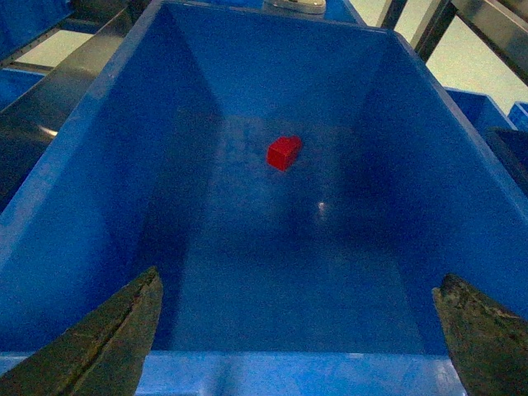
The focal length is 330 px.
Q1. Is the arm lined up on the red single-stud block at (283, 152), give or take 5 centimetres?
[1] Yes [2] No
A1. 2

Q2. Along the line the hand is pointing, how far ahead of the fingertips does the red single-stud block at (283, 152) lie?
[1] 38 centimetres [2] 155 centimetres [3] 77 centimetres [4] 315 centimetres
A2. 1

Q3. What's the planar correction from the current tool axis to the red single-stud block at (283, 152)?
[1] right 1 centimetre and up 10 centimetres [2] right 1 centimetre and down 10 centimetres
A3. 2

